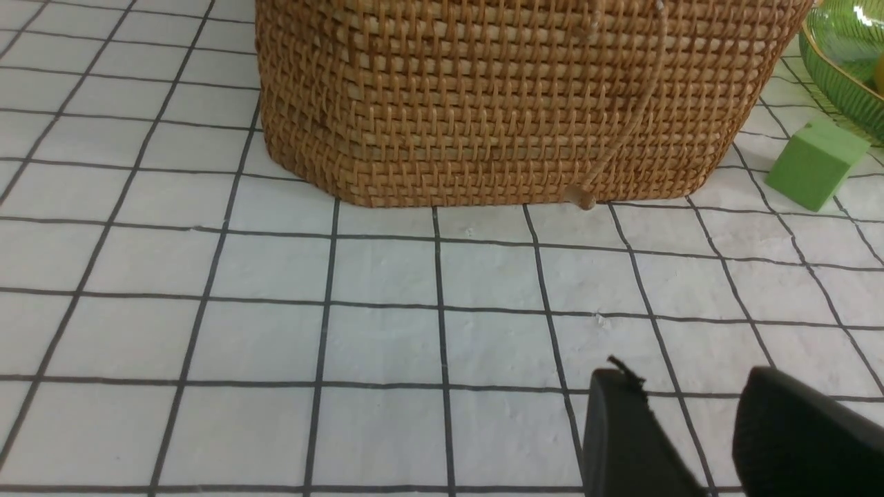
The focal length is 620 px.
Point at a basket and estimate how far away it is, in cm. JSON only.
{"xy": [498, 103], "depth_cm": 26.9}
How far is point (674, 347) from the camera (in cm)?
26.7
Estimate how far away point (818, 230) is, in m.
0.339
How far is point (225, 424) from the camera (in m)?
0.214
